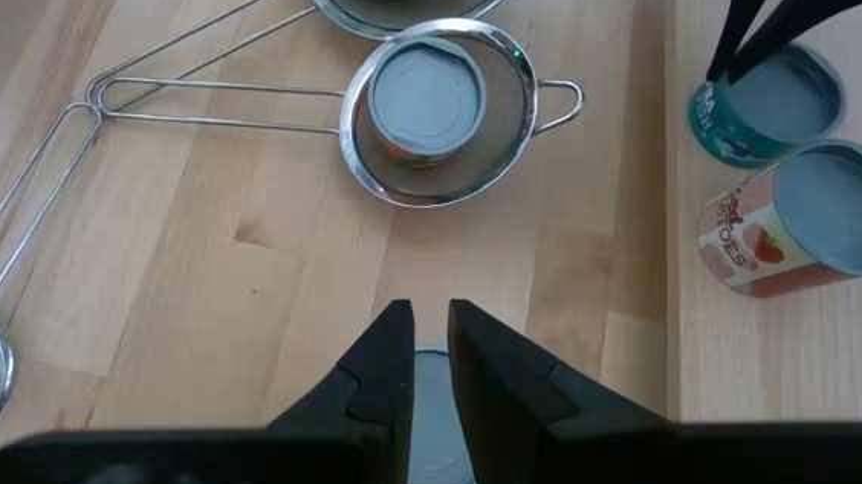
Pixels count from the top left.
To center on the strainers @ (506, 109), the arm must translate right.
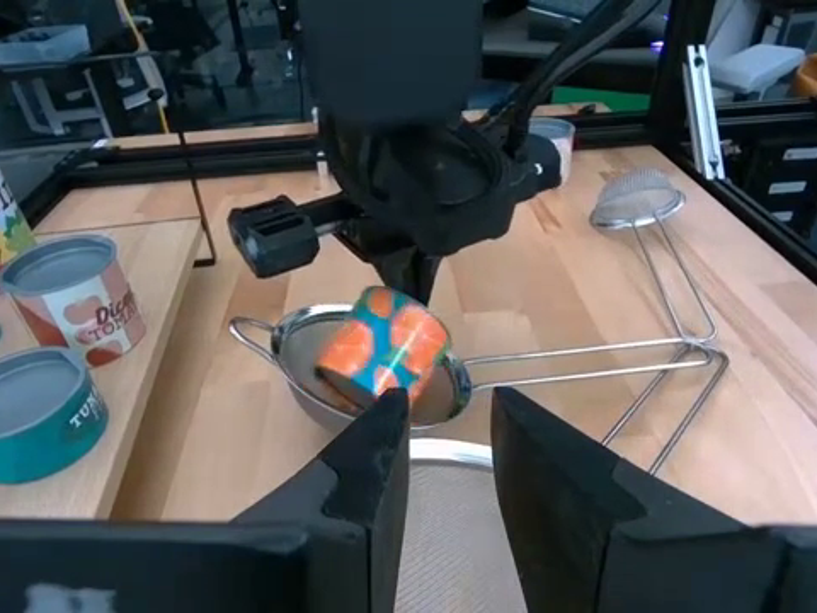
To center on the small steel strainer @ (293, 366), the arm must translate left.
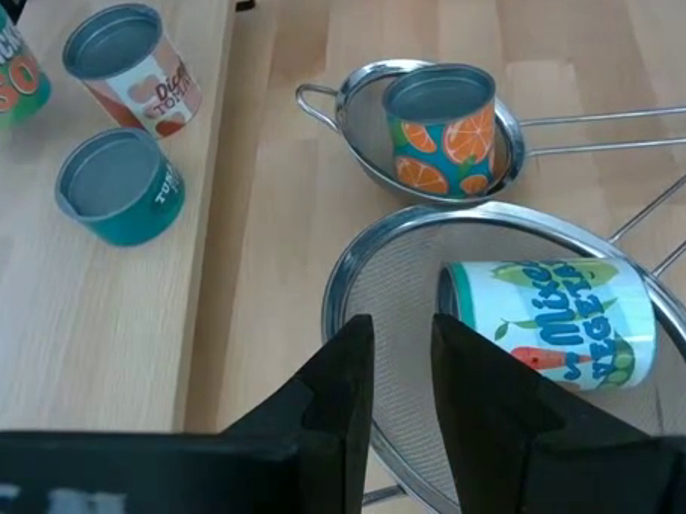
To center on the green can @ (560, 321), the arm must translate right.
